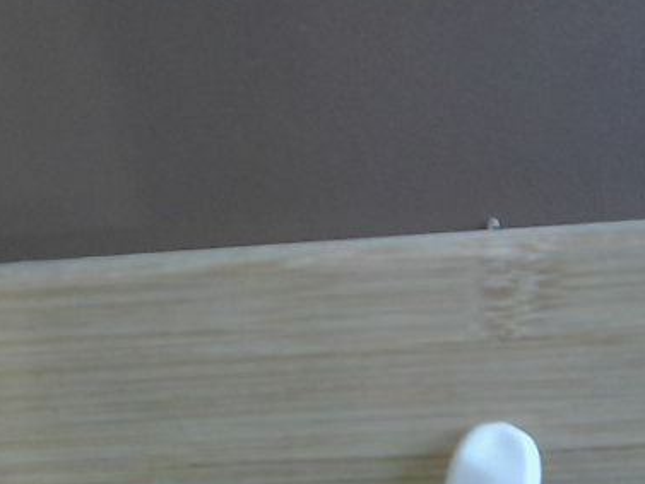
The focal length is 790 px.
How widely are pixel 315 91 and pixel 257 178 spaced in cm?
2.2

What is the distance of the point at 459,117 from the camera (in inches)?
6.43

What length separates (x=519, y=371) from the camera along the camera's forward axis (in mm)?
151

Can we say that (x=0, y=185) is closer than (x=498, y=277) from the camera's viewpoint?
No

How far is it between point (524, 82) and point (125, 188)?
0.289 ft

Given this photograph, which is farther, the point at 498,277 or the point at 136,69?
the point at 136,69

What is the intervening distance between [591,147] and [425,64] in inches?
1.52

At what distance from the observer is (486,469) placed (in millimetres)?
147

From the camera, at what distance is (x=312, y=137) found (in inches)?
6.61

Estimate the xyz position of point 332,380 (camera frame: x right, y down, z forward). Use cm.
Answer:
(0.2, 2.7, 15.6)

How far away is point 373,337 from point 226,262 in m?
0.03

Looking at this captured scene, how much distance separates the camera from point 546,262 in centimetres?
14.8

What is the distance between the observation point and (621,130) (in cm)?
15.9

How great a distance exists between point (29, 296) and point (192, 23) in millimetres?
65

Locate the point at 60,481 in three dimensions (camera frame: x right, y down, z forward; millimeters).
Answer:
(-53, 49, 166)

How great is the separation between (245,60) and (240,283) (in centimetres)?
4.8

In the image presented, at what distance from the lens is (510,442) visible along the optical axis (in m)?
0.15

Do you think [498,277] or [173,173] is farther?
[173,173]

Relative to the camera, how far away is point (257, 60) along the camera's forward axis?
16.8cm

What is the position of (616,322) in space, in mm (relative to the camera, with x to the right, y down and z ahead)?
(56, 15, 148)

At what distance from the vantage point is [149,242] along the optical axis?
175mm
